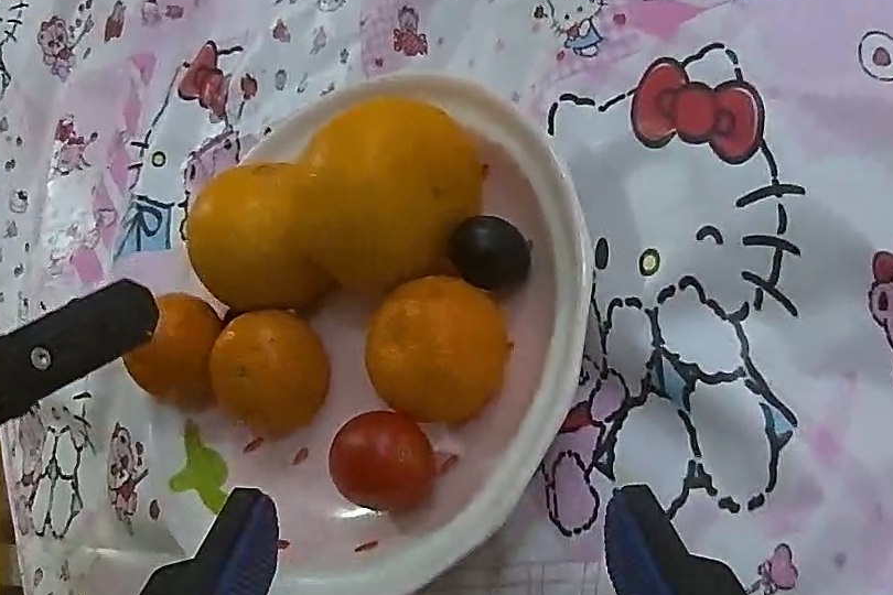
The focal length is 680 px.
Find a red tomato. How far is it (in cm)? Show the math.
Position in the image: (384, 458)
Edge pixels: (382, 410), (382, 510)
Apparent size = 510 - 410 = 100 px
True size ≈ 3.1 cm
Distance from the camera = focal length × true size / apparent size = 680 × 3.1 / 100 = 21.1 cm
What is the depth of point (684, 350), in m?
0.167
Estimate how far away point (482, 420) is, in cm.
20.6
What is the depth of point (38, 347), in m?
0.141
